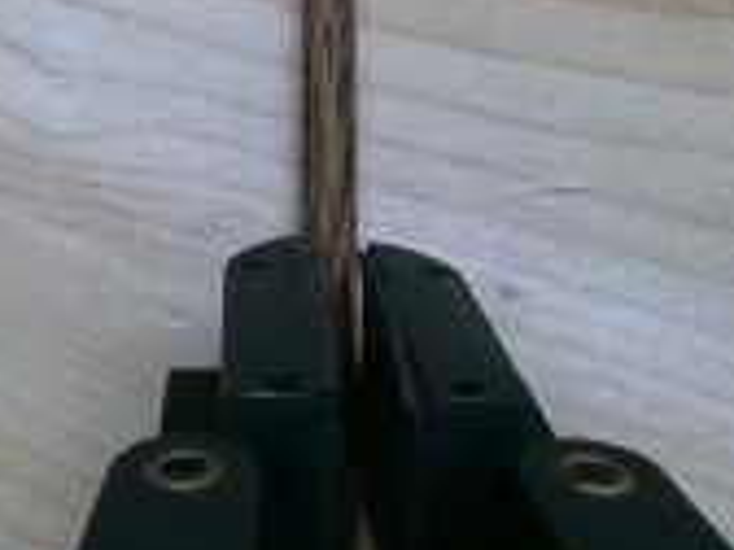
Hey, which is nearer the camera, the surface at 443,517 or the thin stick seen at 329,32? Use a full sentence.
Of the surface at 443,517 and the thin stick seen at 329,32, the shallower in depth is the surface at 443,517.

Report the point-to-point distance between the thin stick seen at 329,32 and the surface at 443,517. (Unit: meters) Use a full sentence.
The 3D distance between the thin stick seen at 329,32 and the surface at 443,517 comes to 0.074 m.

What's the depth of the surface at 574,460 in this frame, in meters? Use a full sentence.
Relative to the camera, the surface at 574,460 sits at a depth of 0.073 m.

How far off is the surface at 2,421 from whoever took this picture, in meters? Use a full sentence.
From the look of it, the surface at 2,421 is 0.105 m from the camera.

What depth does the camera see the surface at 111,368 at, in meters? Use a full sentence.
The surface at 111,368 appears at a camera distance of 0.109 m.

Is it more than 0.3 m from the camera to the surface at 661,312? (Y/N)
N.

